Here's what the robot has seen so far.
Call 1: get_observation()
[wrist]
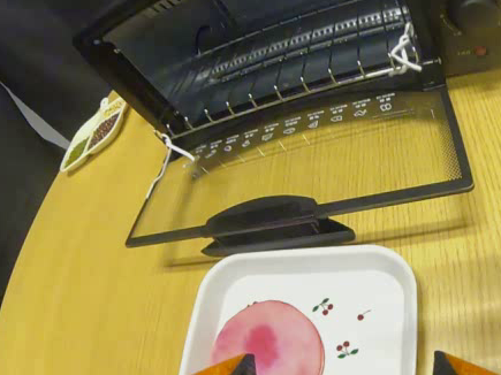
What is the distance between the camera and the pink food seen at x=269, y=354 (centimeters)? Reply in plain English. Depth: 19.1cm.
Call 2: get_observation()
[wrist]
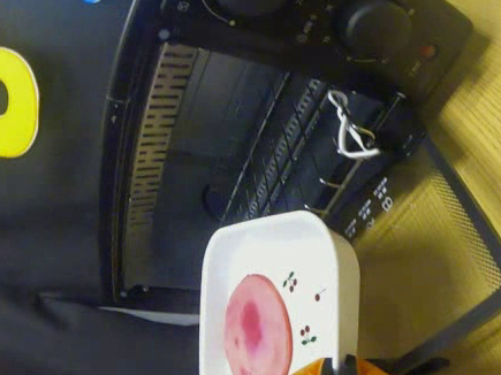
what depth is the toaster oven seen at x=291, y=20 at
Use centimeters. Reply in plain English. Close to 15.5cm.
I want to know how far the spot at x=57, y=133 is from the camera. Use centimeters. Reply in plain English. 61.7cm from the camera.
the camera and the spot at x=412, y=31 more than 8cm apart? Yes.
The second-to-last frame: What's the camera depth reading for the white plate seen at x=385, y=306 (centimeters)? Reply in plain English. Around 17.7cm.
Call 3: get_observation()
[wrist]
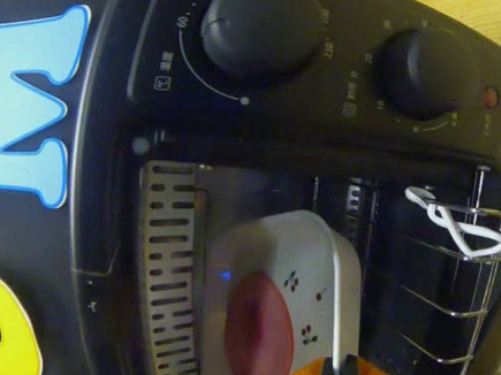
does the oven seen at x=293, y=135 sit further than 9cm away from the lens Yes.
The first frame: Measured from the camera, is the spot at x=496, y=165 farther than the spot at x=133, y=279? No.
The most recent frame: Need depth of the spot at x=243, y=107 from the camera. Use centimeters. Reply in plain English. The camera is 10.5cm from the spot at x=243, y=107.
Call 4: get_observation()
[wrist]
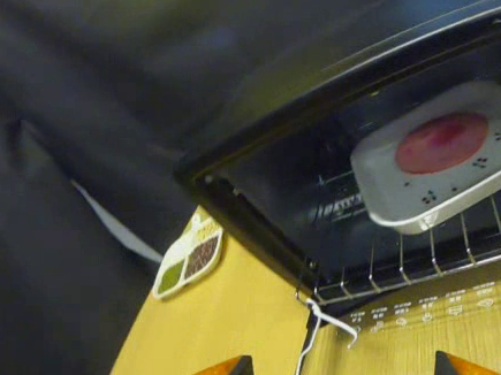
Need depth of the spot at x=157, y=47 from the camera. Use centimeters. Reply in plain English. Roughly 62.7cm from the viewpoint.
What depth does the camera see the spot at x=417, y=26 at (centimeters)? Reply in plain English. About 16.1cm from the camera.
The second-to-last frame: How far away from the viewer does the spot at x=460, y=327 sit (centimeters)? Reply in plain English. Approximately 12.5cm.
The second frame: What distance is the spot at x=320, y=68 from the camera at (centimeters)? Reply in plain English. It's 17.9cm away.
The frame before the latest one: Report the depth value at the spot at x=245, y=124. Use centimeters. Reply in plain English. Roughly 10.8cm from the viewpoint.
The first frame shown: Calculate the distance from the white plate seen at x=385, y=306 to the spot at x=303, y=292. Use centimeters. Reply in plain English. Close to 5.1cm.
